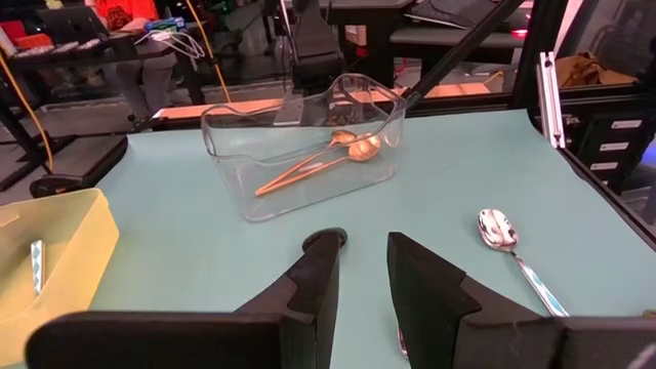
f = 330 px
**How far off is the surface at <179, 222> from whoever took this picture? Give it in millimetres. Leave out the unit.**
440

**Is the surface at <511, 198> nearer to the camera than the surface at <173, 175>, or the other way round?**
surface at <511, 198>

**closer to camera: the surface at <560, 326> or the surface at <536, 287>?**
surface at <560, 326>

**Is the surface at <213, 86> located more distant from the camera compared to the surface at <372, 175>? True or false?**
True

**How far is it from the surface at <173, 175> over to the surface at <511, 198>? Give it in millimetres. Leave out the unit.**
497

